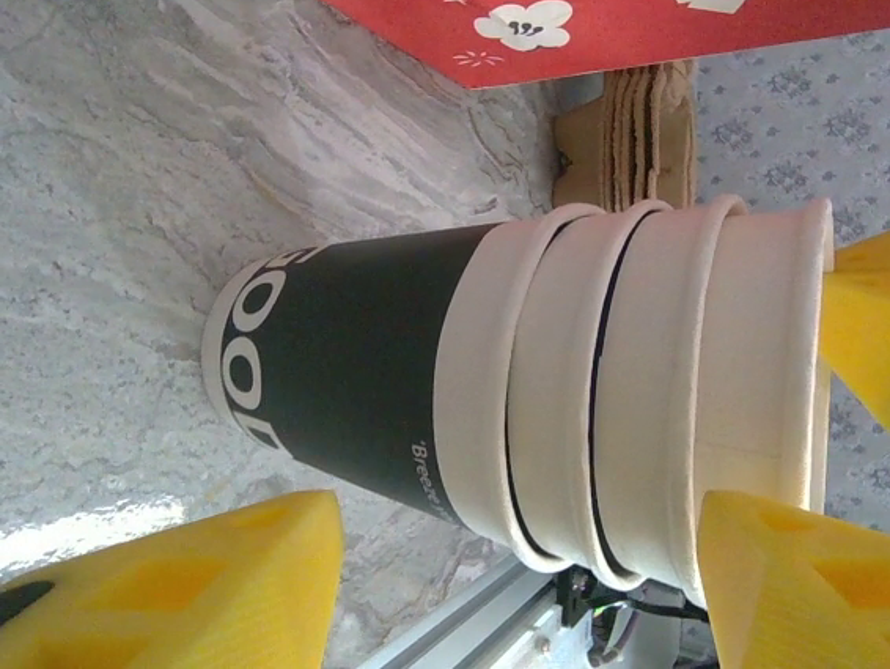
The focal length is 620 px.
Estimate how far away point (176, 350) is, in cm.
17.4
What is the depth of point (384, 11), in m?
0.219
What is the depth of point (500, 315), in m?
0.116
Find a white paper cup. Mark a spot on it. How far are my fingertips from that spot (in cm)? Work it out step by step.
Where the fingertips would meet: at (519, 524), depth ≈ 9.3 cm
White paper cup: at (563, 306), depth ≈ 11.3 cm
Ahead = object depth − fingertip depth = 11.3 − 9.3 = 2.0 cm
Right of the fingertips ≈ 0.8 cm
Down from the fingertips ≈ -3.2 cm
Distance = √(ahead² + right² + down²) = √(2.0² + 0.8² + (-3.2)²) = 3.9 cm
